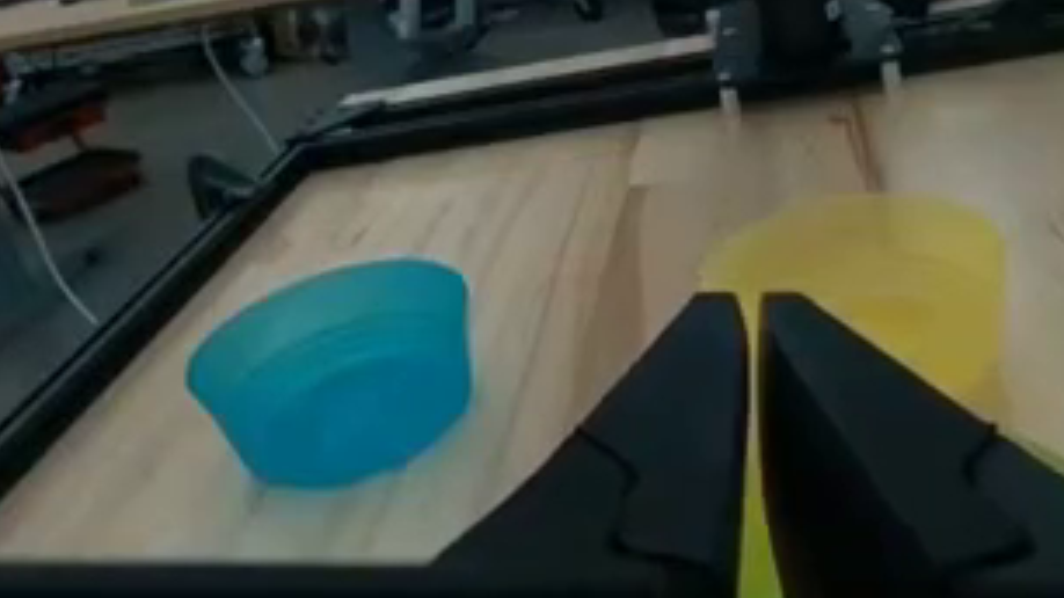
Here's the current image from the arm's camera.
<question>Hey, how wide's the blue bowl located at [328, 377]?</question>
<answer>I'd say 104 millimeters.</answer>
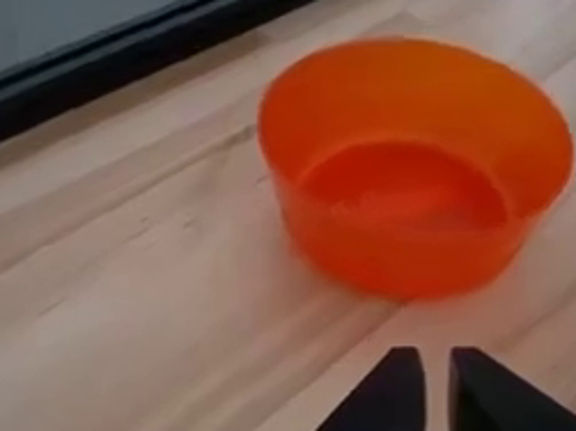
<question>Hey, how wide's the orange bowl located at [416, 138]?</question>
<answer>I'd say 118 millimeters.</answer>
